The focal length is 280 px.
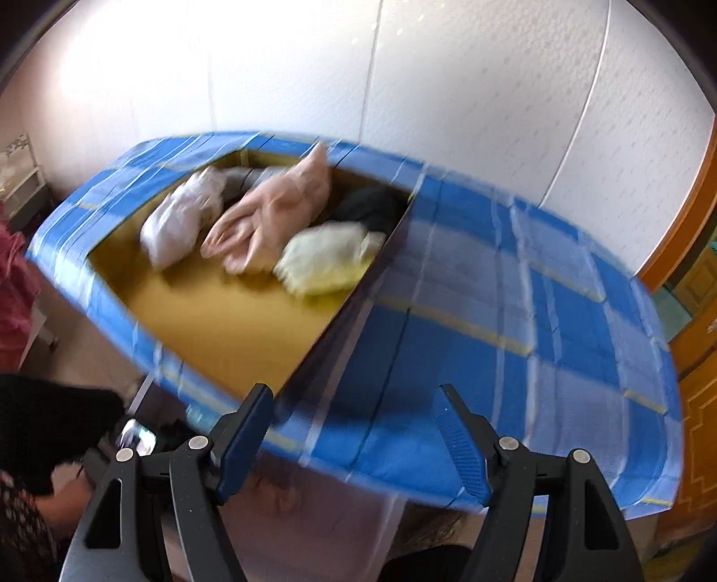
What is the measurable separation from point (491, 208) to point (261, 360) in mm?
401

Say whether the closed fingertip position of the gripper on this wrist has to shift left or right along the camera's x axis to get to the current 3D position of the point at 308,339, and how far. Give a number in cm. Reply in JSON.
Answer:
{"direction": "left", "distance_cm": 3.9}

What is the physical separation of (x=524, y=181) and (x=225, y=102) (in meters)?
0.669

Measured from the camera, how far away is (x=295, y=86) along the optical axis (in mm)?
413

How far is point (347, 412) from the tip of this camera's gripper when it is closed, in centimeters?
7.8

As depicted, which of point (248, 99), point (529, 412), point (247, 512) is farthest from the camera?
point (248, 99)

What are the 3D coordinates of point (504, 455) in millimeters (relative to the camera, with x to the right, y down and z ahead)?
(44, 44, 64)

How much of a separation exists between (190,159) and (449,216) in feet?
1.692

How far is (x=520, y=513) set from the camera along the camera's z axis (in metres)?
0.042

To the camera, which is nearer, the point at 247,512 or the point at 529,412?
the point at 529,412

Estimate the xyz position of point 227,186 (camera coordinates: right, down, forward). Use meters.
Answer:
(-0.169, -0.159, 0.313)

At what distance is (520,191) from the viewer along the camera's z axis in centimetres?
44.0

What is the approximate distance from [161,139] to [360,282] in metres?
0.824

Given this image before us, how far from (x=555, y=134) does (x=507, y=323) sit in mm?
404

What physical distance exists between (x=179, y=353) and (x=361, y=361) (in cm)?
15.6

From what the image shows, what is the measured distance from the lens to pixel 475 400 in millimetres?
204

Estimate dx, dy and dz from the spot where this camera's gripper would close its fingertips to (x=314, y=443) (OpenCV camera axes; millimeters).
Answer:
(-31, 66, 56)

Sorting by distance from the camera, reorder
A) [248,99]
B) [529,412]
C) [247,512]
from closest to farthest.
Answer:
1. [529,412]
2. [247,512]
3. [248,99]

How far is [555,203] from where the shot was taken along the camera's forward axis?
42.3cm

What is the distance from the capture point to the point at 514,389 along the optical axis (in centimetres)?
21.0

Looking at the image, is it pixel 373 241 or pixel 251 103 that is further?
pixel 251 103

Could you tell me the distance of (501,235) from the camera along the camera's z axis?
13.58 inches

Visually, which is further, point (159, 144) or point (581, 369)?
point (159, 144)

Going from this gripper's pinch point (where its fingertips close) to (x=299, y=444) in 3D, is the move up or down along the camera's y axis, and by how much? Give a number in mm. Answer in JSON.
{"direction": "down", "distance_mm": 68}

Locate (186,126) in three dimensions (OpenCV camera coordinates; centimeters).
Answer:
(-45.0, -47.9, 51.4)

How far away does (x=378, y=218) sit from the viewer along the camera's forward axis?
0.857ft

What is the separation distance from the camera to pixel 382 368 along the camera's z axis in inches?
8.51
